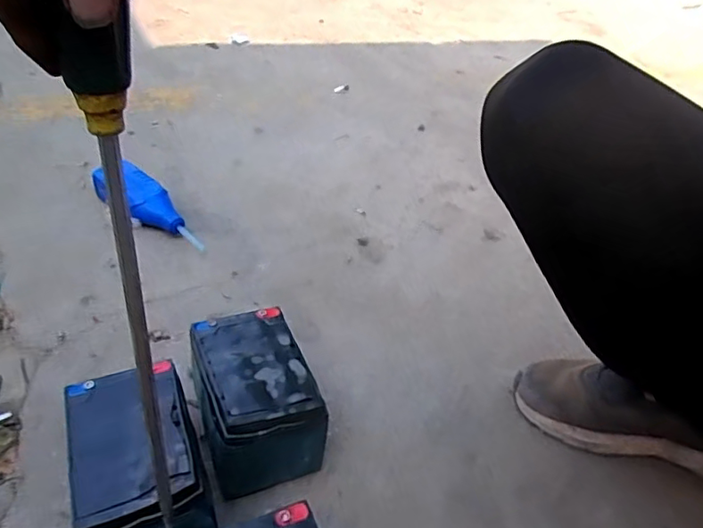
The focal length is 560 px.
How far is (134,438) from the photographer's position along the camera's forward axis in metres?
0.46

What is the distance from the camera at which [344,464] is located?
0.58m

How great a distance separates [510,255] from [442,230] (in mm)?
118

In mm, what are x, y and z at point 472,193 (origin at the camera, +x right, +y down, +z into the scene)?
(225, -132, 1048)

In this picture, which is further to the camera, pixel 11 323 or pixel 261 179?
pixel 261 179

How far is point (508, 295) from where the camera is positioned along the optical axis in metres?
0.82

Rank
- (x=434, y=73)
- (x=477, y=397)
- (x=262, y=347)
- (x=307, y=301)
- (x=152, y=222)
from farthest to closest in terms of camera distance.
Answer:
1. (x=434, y=73)
2. (x=152, y=222)
3. (x=307, y=301)
4. (x=477, y=397)
5. (x=262, y=347)

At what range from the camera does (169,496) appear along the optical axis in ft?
1.39

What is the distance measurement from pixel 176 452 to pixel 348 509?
0.18 metres

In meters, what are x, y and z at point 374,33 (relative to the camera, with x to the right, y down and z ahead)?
(0.071, -0.721, 1.764)

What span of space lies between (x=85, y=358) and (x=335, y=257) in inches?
14.44

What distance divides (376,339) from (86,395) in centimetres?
35.0

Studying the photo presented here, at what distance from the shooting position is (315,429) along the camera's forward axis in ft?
1.71

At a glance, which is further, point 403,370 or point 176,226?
point 176,226

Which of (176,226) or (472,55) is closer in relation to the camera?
(176,226)

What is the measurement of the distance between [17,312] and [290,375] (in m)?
0.40

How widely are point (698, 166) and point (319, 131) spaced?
0.81 meters

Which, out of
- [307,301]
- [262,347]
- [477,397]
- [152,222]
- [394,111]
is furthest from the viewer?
[394,111]

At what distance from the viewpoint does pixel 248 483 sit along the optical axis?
1.769 feet

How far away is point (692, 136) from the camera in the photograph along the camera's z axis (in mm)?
471

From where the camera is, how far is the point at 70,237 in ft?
2.74

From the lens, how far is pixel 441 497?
0.56m

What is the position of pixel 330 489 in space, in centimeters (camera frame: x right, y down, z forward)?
(-2.1, 22.1, 55.4)
